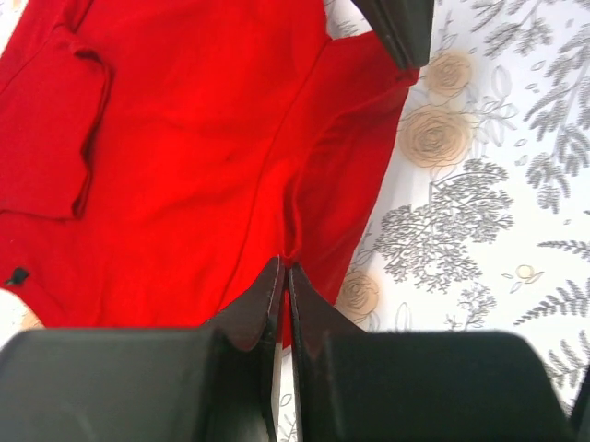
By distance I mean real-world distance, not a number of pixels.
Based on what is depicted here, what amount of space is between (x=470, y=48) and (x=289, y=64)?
117mm

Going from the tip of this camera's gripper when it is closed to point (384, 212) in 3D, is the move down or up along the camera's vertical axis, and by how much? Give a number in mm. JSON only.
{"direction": "up", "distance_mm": 25}

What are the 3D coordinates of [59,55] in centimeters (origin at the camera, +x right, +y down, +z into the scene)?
(-20.8, -15.3, 32.5)

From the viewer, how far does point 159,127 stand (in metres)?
0.278

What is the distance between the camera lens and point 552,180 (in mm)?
192

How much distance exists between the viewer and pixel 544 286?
184 millimetres

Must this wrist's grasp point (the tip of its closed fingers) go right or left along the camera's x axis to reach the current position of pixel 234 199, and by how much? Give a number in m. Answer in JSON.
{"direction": "left", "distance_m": 0.035}

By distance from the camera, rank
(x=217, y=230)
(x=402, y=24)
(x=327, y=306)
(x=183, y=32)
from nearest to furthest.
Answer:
(x=327, y=306)
(x=402, y=24)
(x=217, y=230)
(x=183, y=32)

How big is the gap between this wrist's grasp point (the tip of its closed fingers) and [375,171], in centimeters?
9.8

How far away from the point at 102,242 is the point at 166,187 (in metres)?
0.066

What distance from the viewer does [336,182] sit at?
0.696ft

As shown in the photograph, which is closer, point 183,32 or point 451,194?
point 451,194

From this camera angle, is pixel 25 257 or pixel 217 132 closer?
pixel 217 132

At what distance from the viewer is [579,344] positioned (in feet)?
0.574

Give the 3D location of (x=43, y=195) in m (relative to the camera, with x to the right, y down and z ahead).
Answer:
(-0.202, -0.024, 0.296)

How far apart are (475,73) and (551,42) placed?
0.139ft

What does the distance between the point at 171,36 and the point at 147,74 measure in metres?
0.036

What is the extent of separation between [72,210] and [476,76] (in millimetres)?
300

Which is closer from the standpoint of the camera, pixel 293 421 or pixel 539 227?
pixel 293 421

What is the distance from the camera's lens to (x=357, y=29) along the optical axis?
0.246m

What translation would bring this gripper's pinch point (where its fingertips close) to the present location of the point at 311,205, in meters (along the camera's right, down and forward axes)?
(0.015, -0.028, 0.056)

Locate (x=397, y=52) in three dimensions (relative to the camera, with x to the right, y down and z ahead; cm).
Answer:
(4.9, -7.6, 16.0)

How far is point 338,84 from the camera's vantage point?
0.227 metres

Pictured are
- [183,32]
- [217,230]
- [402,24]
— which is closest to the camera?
[402,24]

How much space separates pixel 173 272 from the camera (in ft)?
0.821

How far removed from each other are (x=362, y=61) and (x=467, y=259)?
0.133 m

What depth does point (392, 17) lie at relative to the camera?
0.145m
